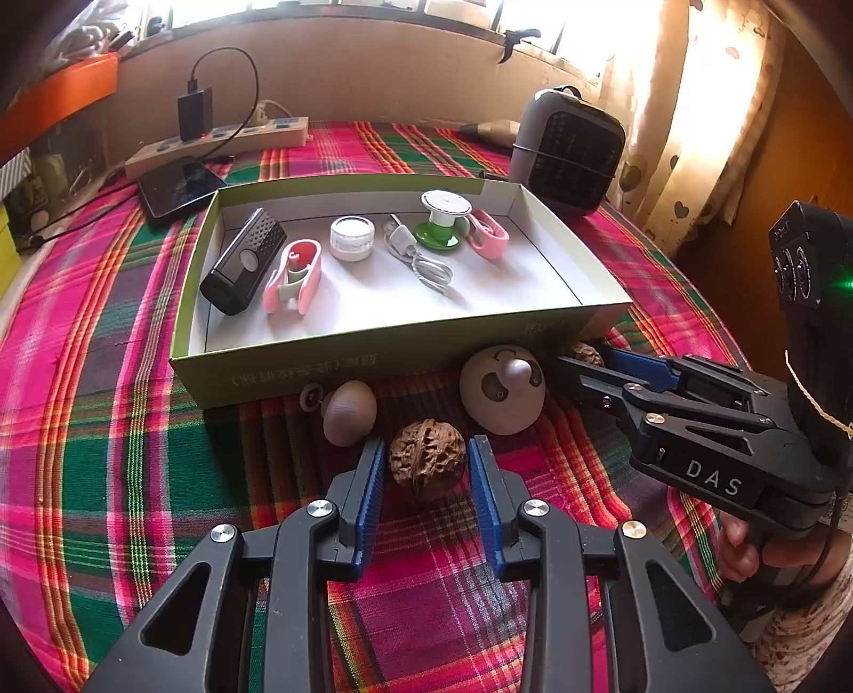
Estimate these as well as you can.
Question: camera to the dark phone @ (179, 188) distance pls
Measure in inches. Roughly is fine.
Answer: 8

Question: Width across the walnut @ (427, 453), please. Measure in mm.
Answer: 28

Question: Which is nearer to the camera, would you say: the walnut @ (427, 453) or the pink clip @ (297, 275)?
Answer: walnut

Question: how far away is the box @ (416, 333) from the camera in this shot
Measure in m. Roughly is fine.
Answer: 0.13

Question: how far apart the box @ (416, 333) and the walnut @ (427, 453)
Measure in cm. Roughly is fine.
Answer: 5

